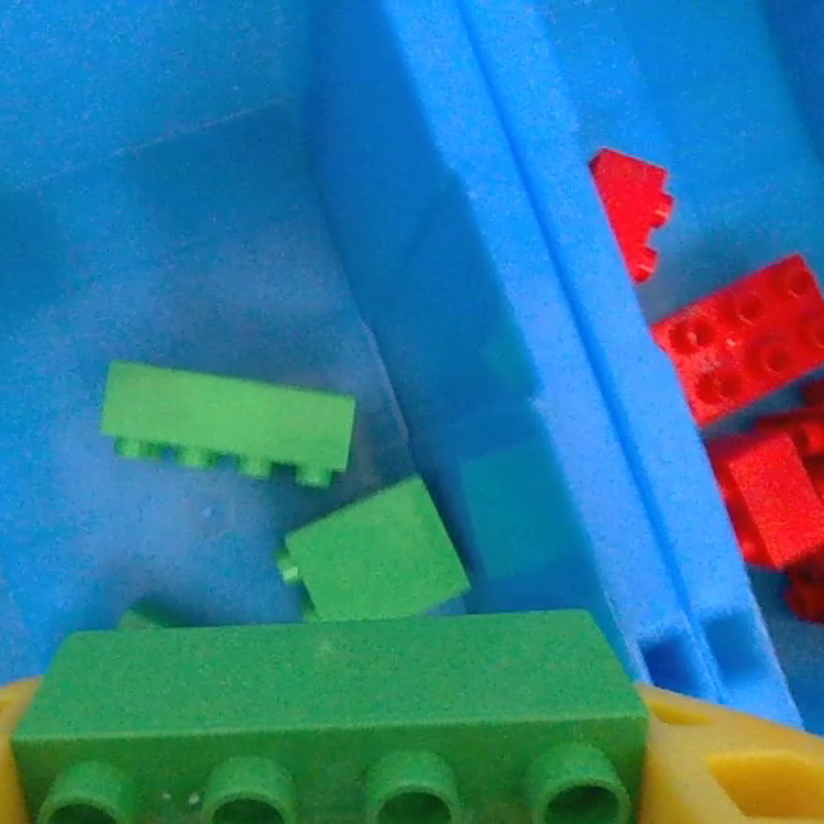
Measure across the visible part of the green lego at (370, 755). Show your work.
Real size ≈ 6.2 cm
Edge pixels: (15, 755), (643, 755)
Size in pixels = 643 - 15 = 628 px
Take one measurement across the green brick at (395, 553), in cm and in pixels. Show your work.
Real size ≈ 3.8 cm
Edge pixels: (308, 594), (444, 531)
Size in pixels = √((444 - 308)² + (594 - 531)²) = 150 px
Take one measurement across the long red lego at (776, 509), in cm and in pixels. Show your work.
Real size ≈ 3.5 cm
Edge pixels: (751, 435), (794, 561)
Size in pixels = √((794 - 751)² + (561 - 435)²) = 133 px
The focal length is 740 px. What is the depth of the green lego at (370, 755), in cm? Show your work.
Distance from the camera = focal length × real size / size in pixels = 740 × 6.2 / 628 = 7.3 cm
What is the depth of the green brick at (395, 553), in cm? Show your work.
Distance from the camera = focal length × real size / size in pixels = 740 × 3.8 / 150 = 18.7 cm
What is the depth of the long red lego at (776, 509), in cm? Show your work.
Distance from the camera = focal length × real size / size in pixels = 740 × 3.5 / 133 = 19.5 cm
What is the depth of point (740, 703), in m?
0.111
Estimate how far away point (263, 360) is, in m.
0.219
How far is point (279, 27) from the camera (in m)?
0.186
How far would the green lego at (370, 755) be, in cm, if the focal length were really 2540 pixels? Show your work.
Distance from the camera = focal length × real size / size in pixels = 2540 × 6.2 / 628 = 25.1 cm
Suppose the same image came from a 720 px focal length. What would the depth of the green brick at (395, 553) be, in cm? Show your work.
Distance from the camera = focal length × real size / size in pixels = 720 × 3.8 / 150 = 18.2 cm
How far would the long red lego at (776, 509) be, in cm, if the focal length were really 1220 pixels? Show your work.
Distance from the camera = focal length × real size / size in pixels = 1220 × 3.5 / 133 = 32.1 cm
